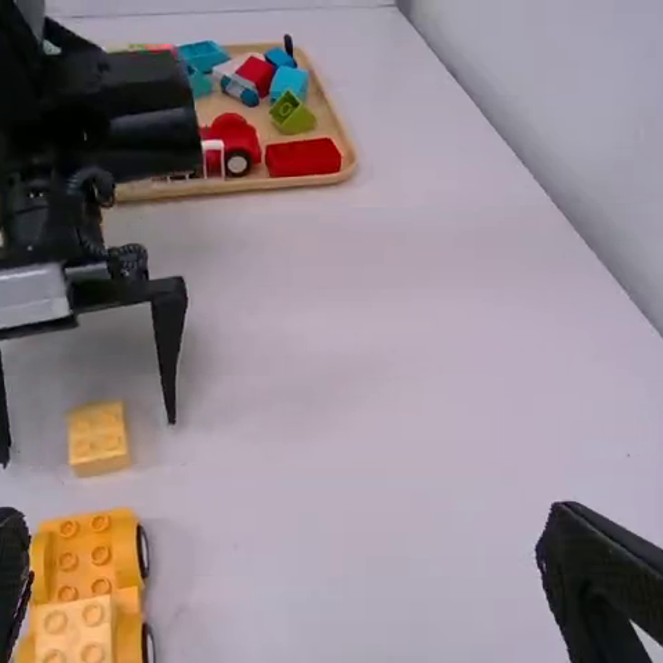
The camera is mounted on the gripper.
Measured across, the green block at column 290, row 116 comes to 4.0 cm.
The distance between the lens and the red block at column 300, row 158 is 48.9 cm.
Between the green block at column 290, row 116 and the yellow block at column 97, row 428, the greater distance from the camera belongs to the green block.
To fit around the yellow block at column 97, row 428, the fingers should spread 3.2 cm.
